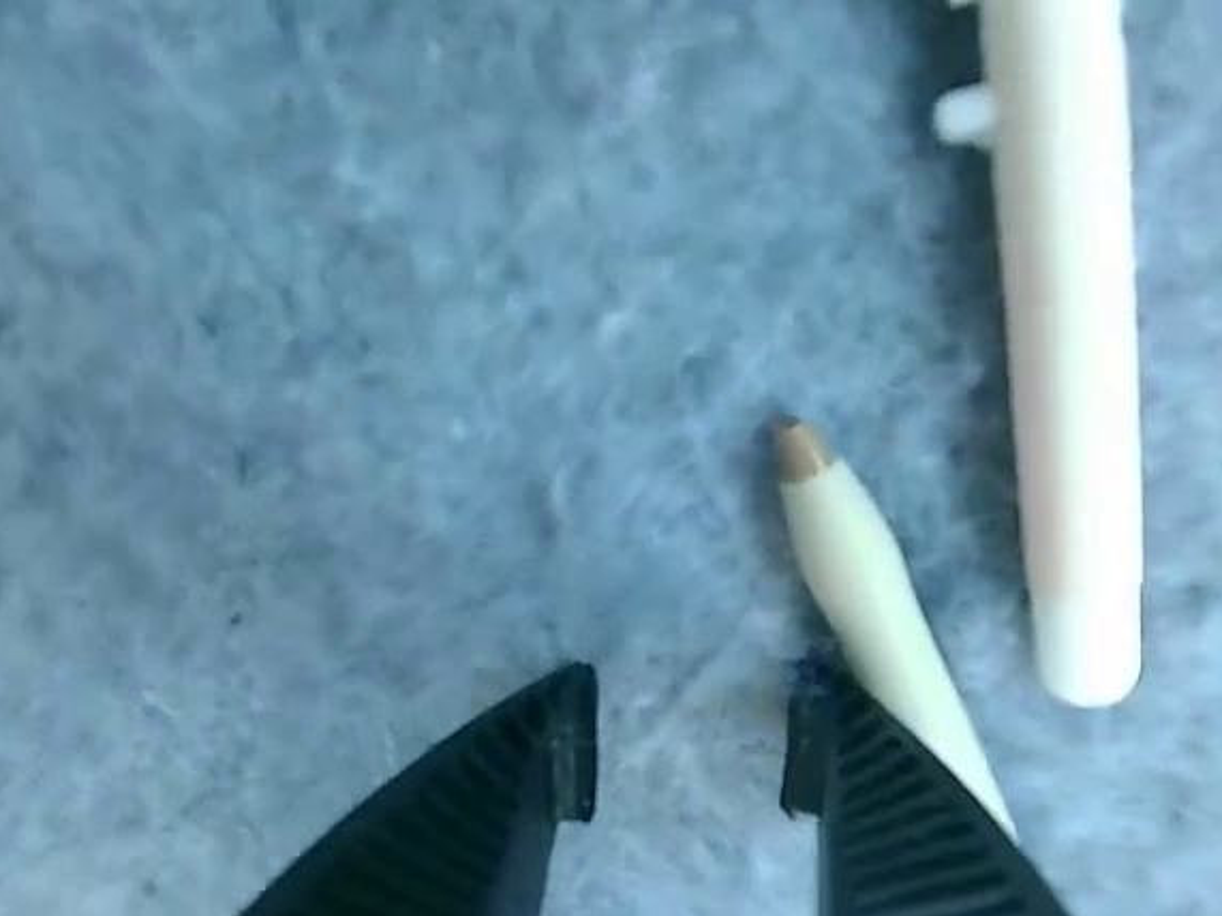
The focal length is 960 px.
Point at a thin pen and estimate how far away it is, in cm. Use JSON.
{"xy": [857, 566], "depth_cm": 11.0}
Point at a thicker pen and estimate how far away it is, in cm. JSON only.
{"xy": [1068, 345], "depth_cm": 9.8}
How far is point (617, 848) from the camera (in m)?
0.13
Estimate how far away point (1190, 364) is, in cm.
10.5
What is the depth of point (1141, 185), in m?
0.10
